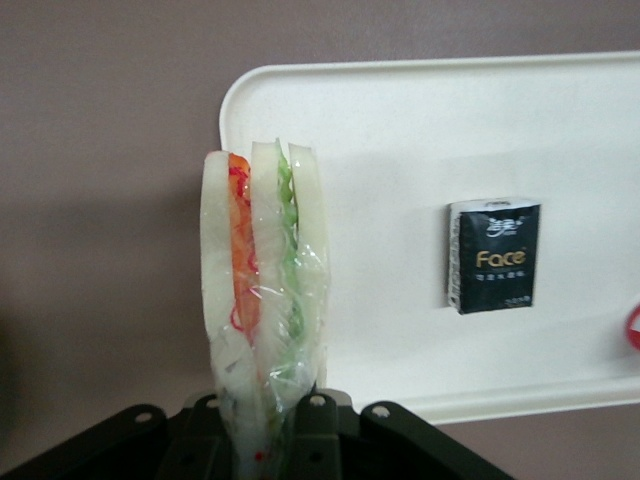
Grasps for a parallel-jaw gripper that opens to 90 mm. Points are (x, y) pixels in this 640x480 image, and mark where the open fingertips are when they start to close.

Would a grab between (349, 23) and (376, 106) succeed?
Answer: Yes

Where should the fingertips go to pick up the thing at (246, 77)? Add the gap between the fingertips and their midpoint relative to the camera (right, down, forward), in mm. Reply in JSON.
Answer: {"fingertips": [[367, 39], [379, 90]], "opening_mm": 31, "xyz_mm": [32, -112, 242]}

